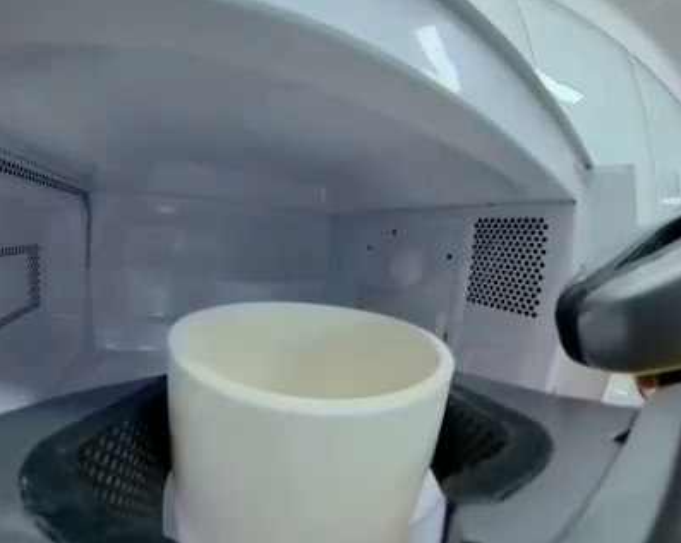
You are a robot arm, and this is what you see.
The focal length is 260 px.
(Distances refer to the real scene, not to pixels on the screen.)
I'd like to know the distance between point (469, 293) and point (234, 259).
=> 238 millimeters
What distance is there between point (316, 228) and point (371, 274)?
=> 101 millimeters
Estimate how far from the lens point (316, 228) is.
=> 320 millimeters
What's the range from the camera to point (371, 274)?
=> 264 millimeters
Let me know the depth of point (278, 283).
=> 313 millimeters
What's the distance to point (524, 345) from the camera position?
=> 143 millimeters
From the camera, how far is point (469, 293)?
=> 176 millimeters
